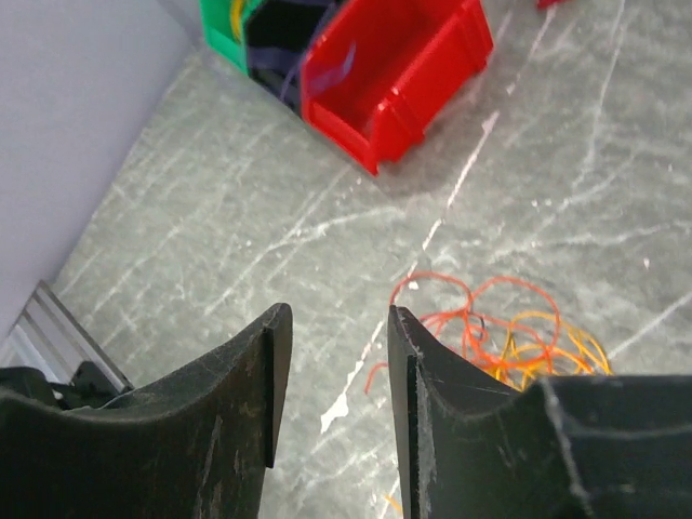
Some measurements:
Based on this photo, what's the distance between the surface at [638, 282] and the surface at [184, 181]?
A. 25.8 centimetres B. 52.3 centimetres
Answer: B
Give the 3D distance separating the surface at [429, 483] and the surface at [83, 361].
A. 161.5 centimetres B. 258.1 centimetres C. 101.1 centimetres D. 63.3 centimetres
Answer: D
whats closer to the camera the surface at [638, 282] or the surface at [69, 378]
A. the surface at [69, 378] B. the surface at [638, 282]
Answer: B
